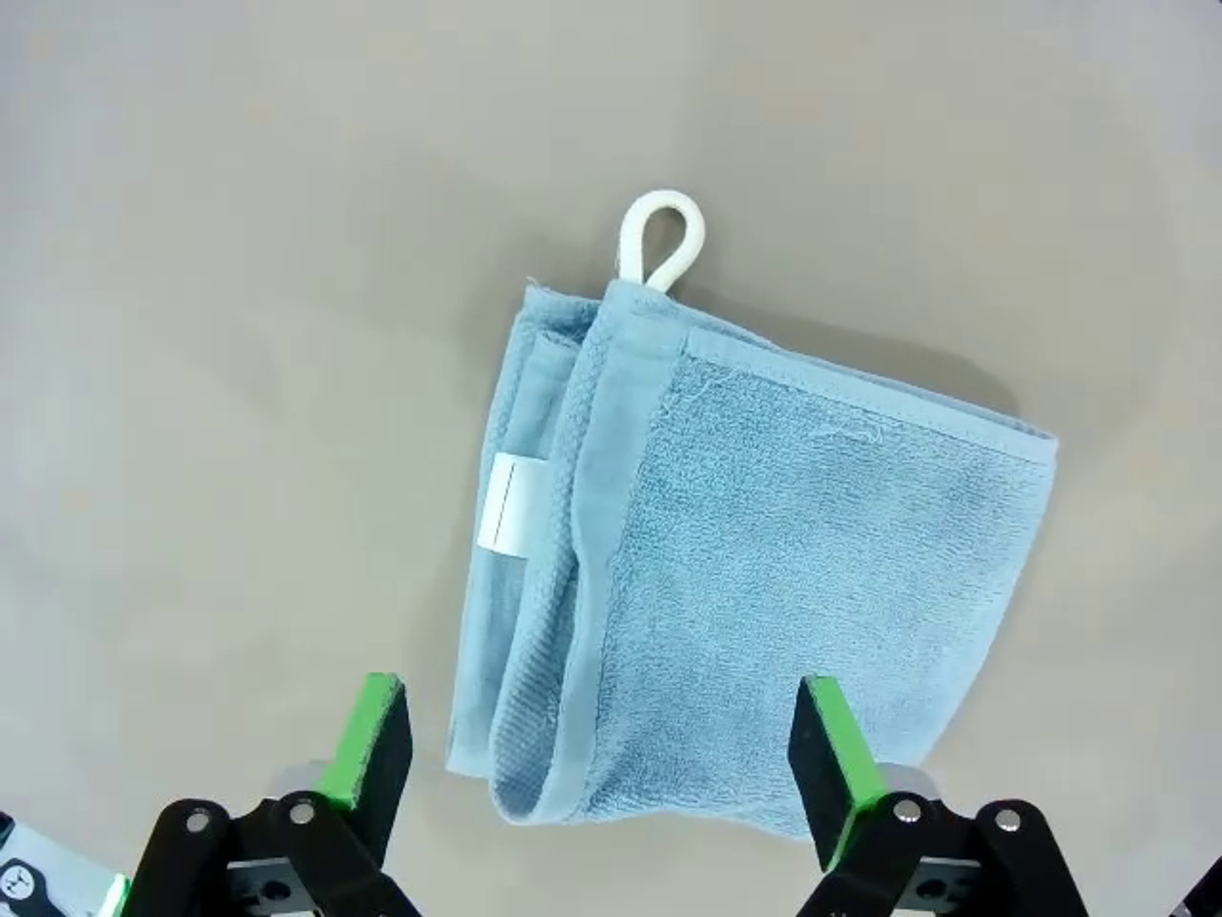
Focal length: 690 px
The real width of the small white label at (x=516, y=497) is roughly 0.7 inches.
